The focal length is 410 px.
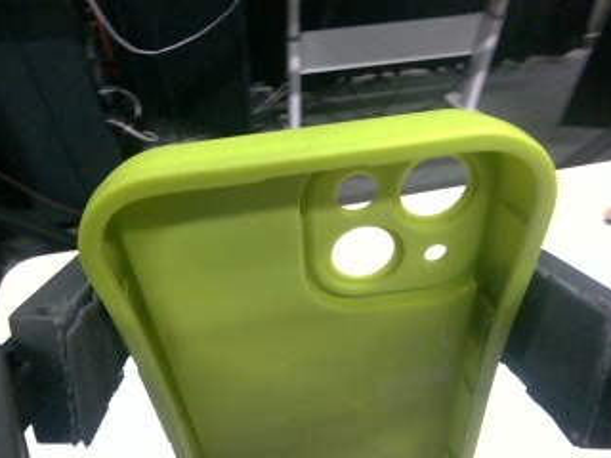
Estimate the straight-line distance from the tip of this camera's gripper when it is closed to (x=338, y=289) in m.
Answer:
0.03

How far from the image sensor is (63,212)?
1.13m

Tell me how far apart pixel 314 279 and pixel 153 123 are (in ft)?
5.01

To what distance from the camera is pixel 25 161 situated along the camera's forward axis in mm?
1023

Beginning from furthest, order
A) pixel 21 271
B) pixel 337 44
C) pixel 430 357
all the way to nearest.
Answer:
pixel 337 44 → pixel 21 271 → pixel 430 357

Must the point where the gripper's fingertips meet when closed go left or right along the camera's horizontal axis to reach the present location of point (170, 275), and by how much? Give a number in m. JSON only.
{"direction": "left", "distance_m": 0.026}

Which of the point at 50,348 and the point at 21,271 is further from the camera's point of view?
the point at 21,271

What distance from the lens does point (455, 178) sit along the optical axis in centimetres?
143.0

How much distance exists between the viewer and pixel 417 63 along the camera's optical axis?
2069 mm

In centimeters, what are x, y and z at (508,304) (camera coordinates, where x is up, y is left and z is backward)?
(-1.4, -3.8, -8.1)

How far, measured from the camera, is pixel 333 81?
2.00 m

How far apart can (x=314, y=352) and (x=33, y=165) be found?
1.21 metres

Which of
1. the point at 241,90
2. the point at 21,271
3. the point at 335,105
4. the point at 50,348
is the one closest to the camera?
the point at 50,348

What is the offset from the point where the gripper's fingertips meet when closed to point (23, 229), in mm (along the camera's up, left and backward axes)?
(4, 719, -880)

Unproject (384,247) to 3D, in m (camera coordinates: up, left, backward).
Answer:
(-0.015, -0.065, -0.349)

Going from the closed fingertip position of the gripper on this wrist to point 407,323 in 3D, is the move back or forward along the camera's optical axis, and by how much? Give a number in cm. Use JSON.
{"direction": "back", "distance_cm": 2.4}

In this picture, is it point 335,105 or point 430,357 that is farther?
point 335,105

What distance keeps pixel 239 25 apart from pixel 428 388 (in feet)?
4.20

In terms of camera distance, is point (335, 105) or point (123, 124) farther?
point (335, 105)

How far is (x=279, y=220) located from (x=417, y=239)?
28 millimetres

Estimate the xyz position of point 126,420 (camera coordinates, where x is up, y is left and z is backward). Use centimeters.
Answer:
(-11.6, 10.8, -24.0)

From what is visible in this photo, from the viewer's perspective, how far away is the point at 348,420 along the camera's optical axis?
0.10 metres

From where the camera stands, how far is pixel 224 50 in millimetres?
1246

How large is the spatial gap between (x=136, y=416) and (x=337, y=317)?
0.21m

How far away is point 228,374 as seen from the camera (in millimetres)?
91

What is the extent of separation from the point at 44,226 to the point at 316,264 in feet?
3.83

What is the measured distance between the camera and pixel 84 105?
1003mm
